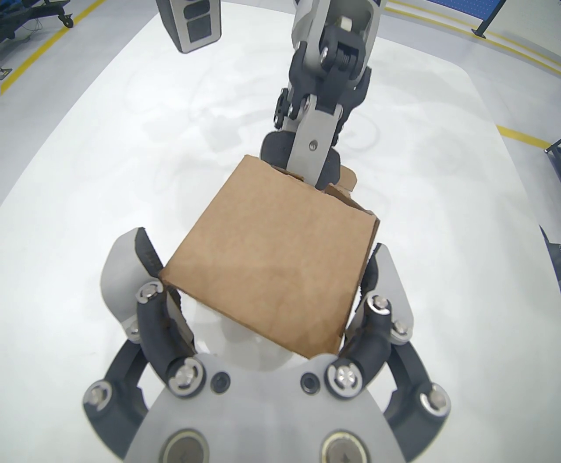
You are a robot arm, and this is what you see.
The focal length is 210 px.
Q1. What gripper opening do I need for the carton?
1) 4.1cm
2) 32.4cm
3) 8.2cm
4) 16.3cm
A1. 3) 8.2cm

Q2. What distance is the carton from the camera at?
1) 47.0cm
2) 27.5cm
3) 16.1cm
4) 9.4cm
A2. 4) 9.4cm

